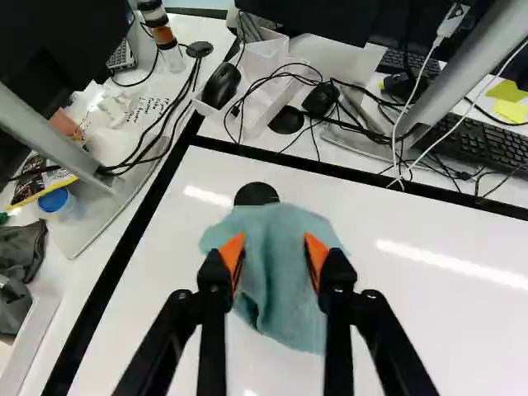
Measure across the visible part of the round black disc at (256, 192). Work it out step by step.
Real size ≈ 8.1 cm
Opposite edges: (235, 194), (276, 192)
Apparent size = √((276 - 235)² + (194 - 192)²) = 41 px
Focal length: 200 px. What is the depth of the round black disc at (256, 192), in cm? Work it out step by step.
Depth = focal length × real size / apparent size = 200 × 8.1 / 41 = 39.5 cm
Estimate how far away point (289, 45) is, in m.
0.441
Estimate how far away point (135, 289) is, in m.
0.321
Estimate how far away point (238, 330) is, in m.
0.302
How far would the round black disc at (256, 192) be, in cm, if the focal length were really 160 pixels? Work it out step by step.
Depth = focal length × real size / apparent size = 160 × 8.1 / 41 = 31.6 cm
